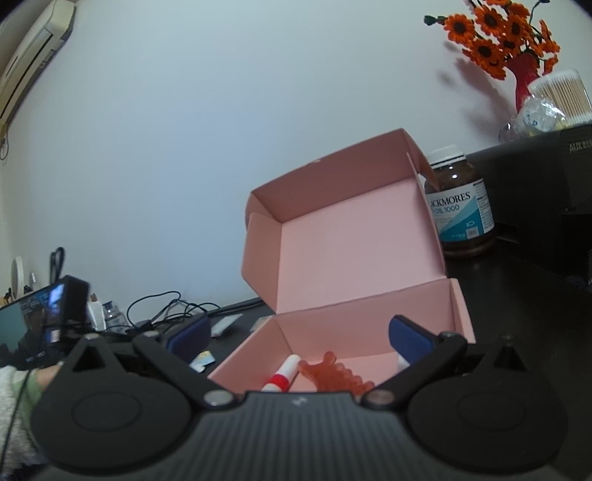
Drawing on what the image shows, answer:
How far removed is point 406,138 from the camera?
21.4cm

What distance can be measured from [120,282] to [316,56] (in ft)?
2.686

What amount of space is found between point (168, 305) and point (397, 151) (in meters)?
0.678

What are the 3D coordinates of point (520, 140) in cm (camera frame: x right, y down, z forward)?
(29.1, -14.6, 24.7)

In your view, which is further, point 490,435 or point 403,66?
point 403,66

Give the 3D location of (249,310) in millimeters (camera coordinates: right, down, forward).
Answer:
(-96, 116, 528)

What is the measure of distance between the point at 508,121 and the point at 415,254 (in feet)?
1.769

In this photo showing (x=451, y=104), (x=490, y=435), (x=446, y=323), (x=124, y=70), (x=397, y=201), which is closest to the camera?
(x=490, y=435)

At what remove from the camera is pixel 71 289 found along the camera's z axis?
209 mm

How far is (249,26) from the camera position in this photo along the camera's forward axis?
501 millimetres

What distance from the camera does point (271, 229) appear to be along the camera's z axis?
0.981 ft

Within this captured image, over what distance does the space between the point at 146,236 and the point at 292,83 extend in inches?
21.14

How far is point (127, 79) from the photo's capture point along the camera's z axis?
58.2 cm

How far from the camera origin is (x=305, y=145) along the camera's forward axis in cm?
54.5

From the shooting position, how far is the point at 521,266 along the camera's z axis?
25.5 centimetres

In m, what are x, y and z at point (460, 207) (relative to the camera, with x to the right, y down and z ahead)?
(0.228, -0.063, 0.331)

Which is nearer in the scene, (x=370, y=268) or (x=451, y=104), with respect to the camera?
(x=370, y=268)

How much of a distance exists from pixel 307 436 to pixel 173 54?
836mm

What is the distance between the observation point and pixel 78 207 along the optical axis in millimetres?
703

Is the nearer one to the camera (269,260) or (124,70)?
(269,260)

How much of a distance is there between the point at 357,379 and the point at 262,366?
0.086 m

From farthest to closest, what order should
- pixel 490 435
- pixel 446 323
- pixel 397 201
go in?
1. pixel 397 201
2. pixel 446 323
3. pixel 490 435

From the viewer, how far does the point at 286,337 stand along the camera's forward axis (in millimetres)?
266
